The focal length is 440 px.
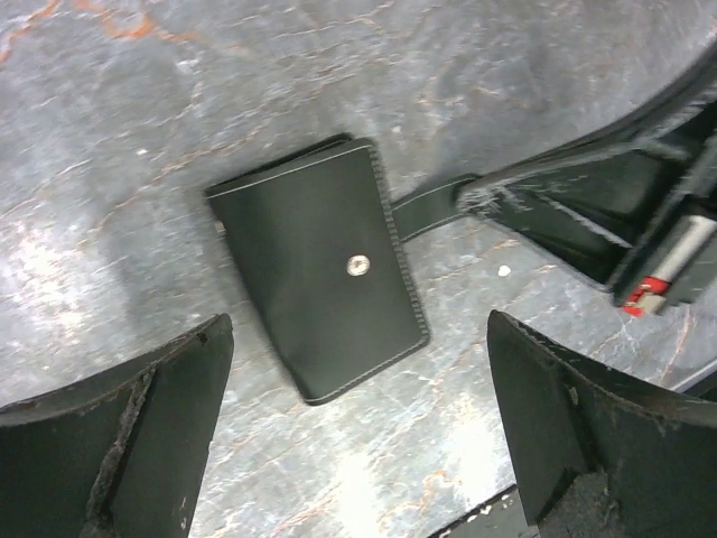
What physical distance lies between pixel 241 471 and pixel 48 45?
0.193 metres

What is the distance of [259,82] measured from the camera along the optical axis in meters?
0.187

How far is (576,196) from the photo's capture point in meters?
0.189

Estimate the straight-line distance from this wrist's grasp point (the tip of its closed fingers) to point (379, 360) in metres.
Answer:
0.064

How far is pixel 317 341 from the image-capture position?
0.637 ft

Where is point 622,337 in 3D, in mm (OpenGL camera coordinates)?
(191, -50, -323)

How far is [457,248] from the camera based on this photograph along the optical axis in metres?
0.245

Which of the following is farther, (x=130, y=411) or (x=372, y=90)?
(x=372, y=90)

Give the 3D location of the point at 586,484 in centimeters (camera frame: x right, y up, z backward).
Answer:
(4.3, -4.2, -8.4)

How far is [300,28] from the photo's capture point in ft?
0.625

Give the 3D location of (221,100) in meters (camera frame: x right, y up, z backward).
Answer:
(-0.060, 0.071, -0.182)

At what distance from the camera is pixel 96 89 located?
0.533 ft

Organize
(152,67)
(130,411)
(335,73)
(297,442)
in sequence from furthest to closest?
(297,442) → (335,73) → (152,67) → (130,411)

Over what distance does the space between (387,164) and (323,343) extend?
93 mm

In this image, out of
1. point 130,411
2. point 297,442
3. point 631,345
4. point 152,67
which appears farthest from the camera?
point 631,345

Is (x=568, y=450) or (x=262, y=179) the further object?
(x=262, y=179)

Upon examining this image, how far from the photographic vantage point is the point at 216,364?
0.432ft

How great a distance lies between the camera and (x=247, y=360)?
0.668ft

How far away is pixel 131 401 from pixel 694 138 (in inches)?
7.52

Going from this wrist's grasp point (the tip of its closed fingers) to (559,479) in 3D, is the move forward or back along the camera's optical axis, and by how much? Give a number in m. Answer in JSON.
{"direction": "back", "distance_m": 0.053}

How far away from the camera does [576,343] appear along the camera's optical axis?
30.2cm

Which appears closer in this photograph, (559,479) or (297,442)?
(559,479)

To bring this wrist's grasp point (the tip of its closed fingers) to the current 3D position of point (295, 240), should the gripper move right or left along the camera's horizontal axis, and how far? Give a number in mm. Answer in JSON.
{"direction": "left", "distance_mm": 27}

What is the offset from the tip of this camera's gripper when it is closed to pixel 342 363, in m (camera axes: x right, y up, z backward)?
(-0.008, -0.023, -0.051)

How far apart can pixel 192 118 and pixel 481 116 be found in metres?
0.148

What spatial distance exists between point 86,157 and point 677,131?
0.217 metres

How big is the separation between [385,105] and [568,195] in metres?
0.095
